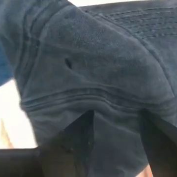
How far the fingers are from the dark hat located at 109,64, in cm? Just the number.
3.6

